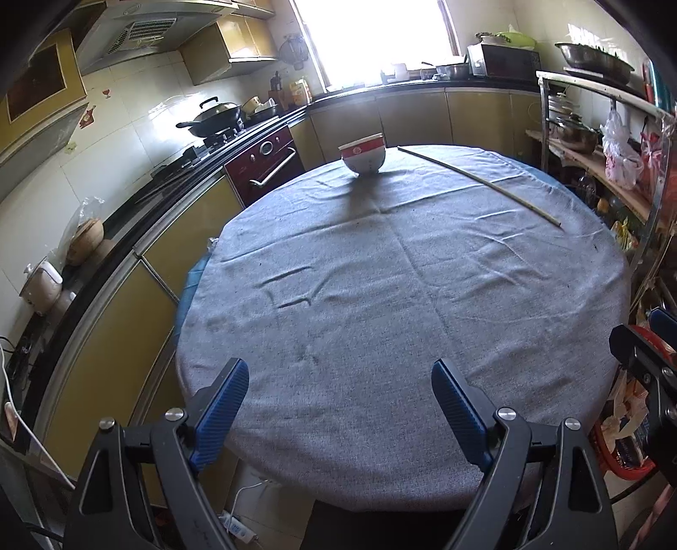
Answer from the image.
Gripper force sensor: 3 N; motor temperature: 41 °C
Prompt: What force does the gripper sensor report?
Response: 3 N

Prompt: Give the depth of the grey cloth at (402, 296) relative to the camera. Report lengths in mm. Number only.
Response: 319

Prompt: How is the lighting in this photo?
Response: Bright daylight from the window is overexposed, while the rest of the room is dimmer.

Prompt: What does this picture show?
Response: A kitchen with a round, cloth-covered table holding a bowl and a long thin stick, with black and blue robot grippers in the foreground.

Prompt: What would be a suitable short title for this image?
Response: Robot grippers at a kitchen table

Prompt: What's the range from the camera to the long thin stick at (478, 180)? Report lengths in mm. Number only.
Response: 466

